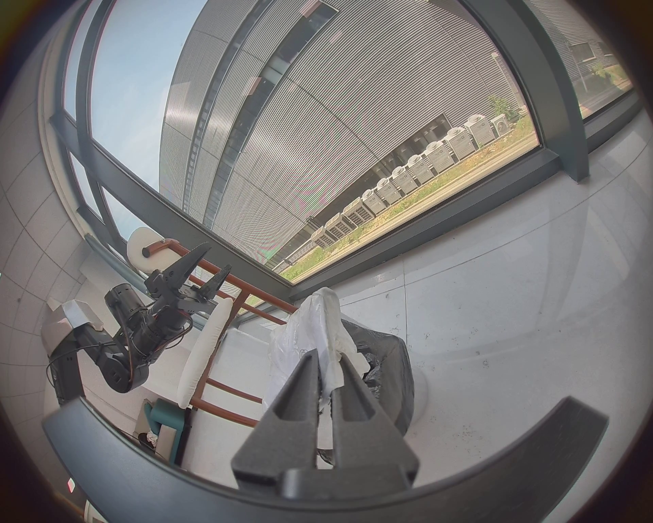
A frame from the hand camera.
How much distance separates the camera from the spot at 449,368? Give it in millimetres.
313
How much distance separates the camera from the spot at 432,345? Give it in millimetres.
378
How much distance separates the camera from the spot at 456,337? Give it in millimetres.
341
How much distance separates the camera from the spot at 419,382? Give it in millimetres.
343
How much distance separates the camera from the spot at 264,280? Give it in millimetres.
1258
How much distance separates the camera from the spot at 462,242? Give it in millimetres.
456
